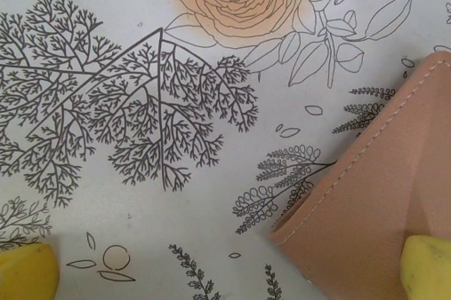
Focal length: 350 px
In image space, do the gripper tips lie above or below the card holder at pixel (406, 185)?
below
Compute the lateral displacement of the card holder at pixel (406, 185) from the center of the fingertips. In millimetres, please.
49 to the right
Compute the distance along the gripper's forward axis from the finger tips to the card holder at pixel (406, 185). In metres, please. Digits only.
0.009
